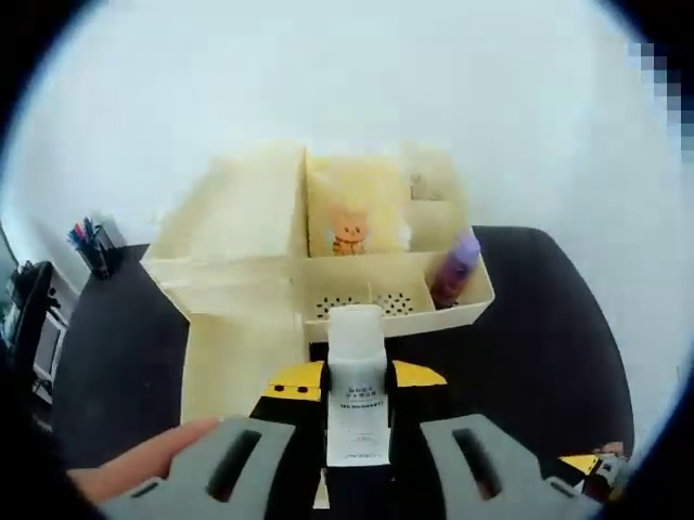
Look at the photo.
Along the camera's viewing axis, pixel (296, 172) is 23.1 cm out.
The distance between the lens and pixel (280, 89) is 21.8 cm.
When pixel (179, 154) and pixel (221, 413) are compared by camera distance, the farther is pixel (179, 154).
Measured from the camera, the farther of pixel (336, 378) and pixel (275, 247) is pixel (275, 247).
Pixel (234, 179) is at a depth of 23.4 cm.
